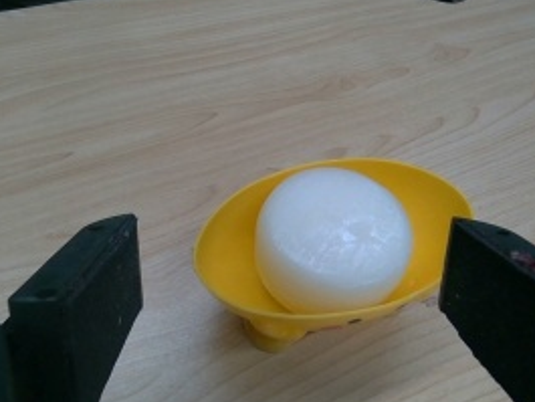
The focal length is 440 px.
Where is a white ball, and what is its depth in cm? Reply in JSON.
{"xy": [332, 245], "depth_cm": 17.2}
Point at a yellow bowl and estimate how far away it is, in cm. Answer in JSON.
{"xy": [435, 203], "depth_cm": 20.8}
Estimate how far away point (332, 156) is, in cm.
28.8
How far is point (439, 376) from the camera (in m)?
0.21
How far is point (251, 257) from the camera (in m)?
0.20
